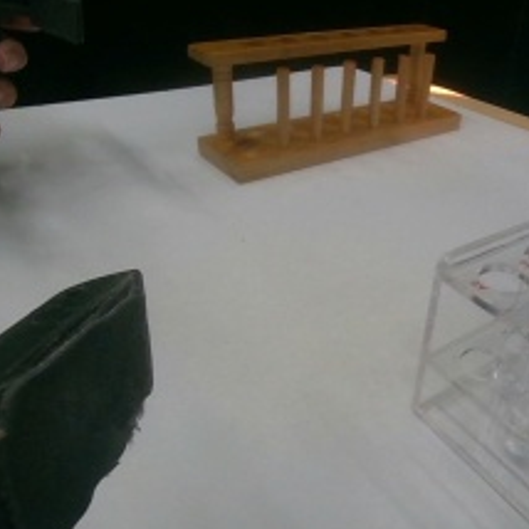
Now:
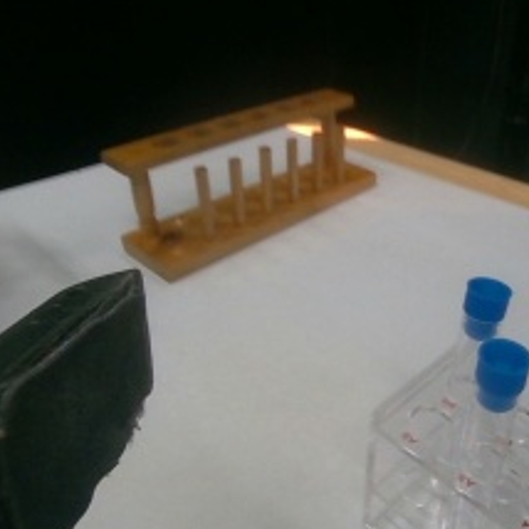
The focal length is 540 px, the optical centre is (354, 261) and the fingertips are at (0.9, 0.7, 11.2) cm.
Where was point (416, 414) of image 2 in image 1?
[488, 272]
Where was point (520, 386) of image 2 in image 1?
out of view
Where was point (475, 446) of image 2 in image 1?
out of view
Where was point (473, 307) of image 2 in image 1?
out of view
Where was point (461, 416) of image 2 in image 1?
out of view
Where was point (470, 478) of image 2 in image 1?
out of view
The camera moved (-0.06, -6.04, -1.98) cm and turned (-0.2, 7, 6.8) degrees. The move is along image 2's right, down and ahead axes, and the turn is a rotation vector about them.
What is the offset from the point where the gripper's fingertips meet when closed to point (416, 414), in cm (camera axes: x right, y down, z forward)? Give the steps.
Same point in image 1: (488, 272)
Lens distortion: small
With the camera's turn undone = (488, 272) rotated by (0.2, -7, -6.8) degrees = (420, 258)
Shift in y = 258 - 414 = -156 px
Pixels from centre = 258 - 261 = -3 px
Depth = (focal length · move down - pixels from centre · move ahead) / shift = (540 · (-6.04) - (-3) · (-1.98)) / (-156) = (-3261.6 - 5.94) / (-156) = -3267.54 / (-156) = 20.9 cm
Right of the camera = (x - centre x) · depth / focal length = (416 - 354) · 20.9 / 540 = 2.4 cm
Down from the camera = (y - centre y) · depth / focal length = (414 - 261) · 20.9 / 540 = 5.9 cm
From the fingertips = (right, down, depth) - fingertips = (2.4, 5.9, 20.9) - (0.9, 0.7, 11.2) = (1.5, 5.2, 9.7) cm
Would closing now pinch that exact spot? no
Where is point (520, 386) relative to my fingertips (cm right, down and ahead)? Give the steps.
Same point in image 1: out of view, so can't triangulate
Depth by eye ≈ 16.1 cm
Right of the camera = (x - centre x) · depth / focal length = (520 - 354) · 16.1 / 540 = 4.9 cm
Down from the camera = (y - centre y) · depth / focal length = (386 - 261) · 16.1 / 540 = 3.7 cm
From the fingertips = (right, down, depth) - fingertips = (4.9, 3.7, 16.1) - (0.9, 0.7, 11.2) = (4.0, 3.0, 4.9) cm
Would closing now pinch that exact spot? no
